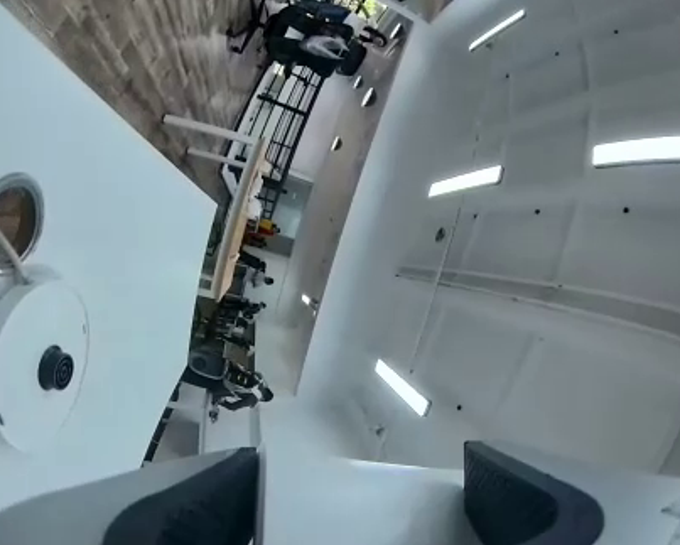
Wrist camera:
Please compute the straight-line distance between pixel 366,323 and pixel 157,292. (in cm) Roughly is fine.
408 cm
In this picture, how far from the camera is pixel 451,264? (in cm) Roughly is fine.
About 349 cm from the camera.
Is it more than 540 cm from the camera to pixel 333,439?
No
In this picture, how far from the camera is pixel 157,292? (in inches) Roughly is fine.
Estimated at 17 in.
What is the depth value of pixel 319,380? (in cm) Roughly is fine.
Roughly 417 cm from the viewpoint.
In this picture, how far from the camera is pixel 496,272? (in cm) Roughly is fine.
Looks like 270 cm.
